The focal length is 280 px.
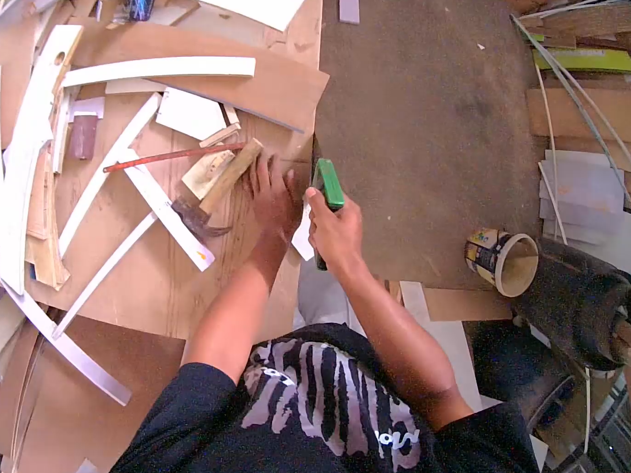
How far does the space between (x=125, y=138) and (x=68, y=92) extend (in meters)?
0.229

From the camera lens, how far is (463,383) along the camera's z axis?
1.170 metres

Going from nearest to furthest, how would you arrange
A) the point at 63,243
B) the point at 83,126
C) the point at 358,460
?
the point at 358,460 < the point at 83,126 < the point at 63,243

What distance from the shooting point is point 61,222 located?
50.4cm

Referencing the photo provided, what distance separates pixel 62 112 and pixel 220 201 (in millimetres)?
467

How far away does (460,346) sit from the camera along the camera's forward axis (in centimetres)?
127.9

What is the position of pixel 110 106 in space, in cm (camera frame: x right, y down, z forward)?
(-44.7, -30.0, 45.7)

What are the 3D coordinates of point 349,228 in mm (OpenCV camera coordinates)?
(46, -11, 383)

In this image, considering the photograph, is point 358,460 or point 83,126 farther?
point 83,126

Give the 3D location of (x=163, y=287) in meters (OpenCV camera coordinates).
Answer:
(-0.334, 0.115, 0.555)

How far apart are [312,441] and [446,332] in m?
1.404

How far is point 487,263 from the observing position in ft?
4.149

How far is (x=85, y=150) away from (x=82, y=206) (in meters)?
0.134

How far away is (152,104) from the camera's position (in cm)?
46.6

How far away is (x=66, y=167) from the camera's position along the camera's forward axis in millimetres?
463

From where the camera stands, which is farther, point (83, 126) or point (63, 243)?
point (63, 243)

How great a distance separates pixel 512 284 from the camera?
116.4 cm

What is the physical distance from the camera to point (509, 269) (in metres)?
1.147

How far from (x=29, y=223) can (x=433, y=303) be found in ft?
5.610

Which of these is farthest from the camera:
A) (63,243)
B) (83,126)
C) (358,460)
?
(63,243)

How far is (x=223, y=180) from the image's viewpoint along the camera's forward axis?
20.25 inches

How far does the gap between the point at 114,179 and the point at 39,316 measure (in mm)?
518
